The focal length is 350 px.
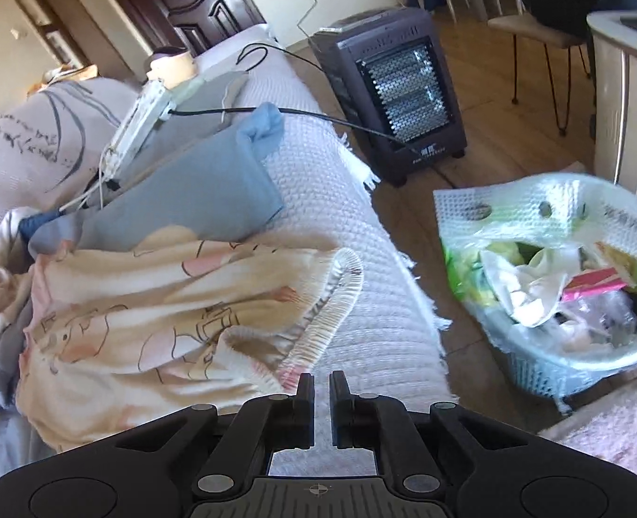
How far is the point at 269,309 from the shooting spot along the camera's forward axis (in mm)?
216

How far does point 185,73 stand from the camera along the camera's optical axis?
133.6 cm

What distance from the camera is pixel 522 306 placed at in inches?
11.27

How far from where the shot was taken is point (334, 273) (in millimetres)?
232

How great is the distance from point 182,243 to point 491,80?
1346 mm

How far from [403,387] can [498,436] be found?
137 millimetres

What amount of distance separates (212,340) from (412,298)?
160 mm

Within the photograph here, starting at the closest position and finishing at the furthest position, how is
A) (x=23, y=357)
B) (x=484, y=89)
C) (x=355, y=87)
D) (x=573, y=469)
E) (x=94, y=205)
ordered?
(x=573, y=469) < (x=23, y=357) < (x=94, y=205) < (x=355, y=87) < (x=484, y=89)

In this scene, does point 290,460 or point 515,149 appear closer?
point 290,460

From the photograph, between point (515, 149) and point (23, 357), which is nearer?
point (23, 357)

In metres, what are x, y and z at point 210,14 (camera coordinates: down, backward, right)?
(-2.385, -2.671, -1.024)

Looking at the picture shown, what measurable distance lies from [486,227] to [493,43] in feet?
5.614

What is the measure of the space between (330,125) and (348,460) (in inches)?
17.26

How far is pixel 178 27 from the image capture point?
8.791 ft

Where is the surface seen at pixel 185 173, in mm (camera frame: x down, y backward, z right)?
(-94, -348, -141)

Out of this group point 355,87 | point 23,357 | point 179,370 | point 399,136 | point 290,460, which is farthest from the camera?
point 399,136

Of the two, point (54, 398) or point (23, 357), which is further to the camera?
point (23, 357)

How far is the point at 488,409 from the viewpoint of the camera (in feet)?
1.477

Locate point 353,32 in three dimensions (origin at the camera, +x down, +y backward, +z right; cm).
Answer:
(-49.1, -64.0, 7.2)

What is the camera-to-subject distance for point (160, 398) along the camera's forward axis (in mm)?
201

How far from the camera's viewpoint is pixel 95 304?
0.279 m

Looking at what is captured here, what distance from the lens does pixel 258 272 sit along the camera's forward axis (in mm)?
231

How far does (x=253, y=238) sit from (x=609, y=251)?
0.346 meters
